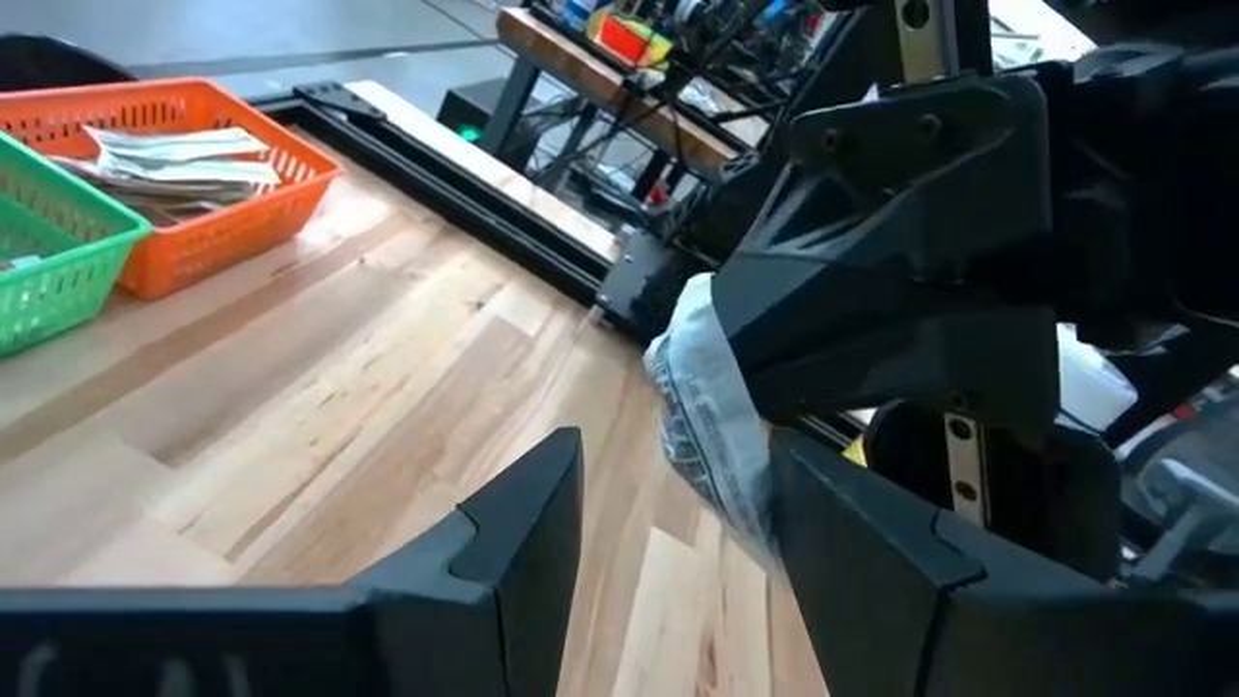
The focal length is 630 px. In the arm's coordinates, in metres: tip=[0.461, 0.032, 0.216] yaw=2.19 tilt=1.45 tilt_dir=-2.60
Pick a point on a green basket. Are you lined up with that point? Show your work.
Green basket: pixel (66, 223)
Spot straight below the gripper: (681, 462)
Error right in the image ~ -0.223 m
Error up in the image ~ 0.194 m
Image right, in the arm's axes = (cos(yaw), sin(yaw)) = (cos(2.19), sin(2.19)) = (-0.580, 0.814)
Image up, in the arm's axes = (-sin(yaw), cos(yaw)) = (-0.814, -0.580)
Move = error right * image right + error up * image up = -0.223 * (-0.580, 0.814) + 0.194 * (-0.814, -0.580) = (-0.029, -0.294) m
New position = tip + move = (0.461, 0.032) + (-0.029, -0.294) = (0.432, -0.262) m
Distance to move = sqrt((-0.029)**2 + (-0.294)**2) = 0.295 m
Lined up (within 0.02 m)? 0.295 >= 0.02, so no
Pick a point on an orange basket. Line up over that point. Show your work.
Orange basket: pixel (196, 248)
Spot straight below the gripper: (681, 462)
Error right in the image ~ -0.181 m
Error up in the image ~ 0.222 m
Image right, in the arm's axes = (cos(yaw), sin(yaw)) = (cos(2.19), sin(2.19)) = (-0.580, 0.814)
Image up, in the arm's axes = (-sin(yaw), cos(yaw)) = (-0.814, -0.580)
Move = error right * image right + error up * image up = -0.181 * (-0.580, 0.814) + 0.222 * (-0.814, -0.580) = (-0.076, -0.276) m
New position = tip + move = (0.461, 0.032) + (-0.076, -0.276) = (0.385, -0.244) m
Distance to move = sqrt((-0.076)**2 + (-0.276)**2) = 0.286 m
Lined up before the move (within 0.02 m)? 0.286 >= 0.02, so no
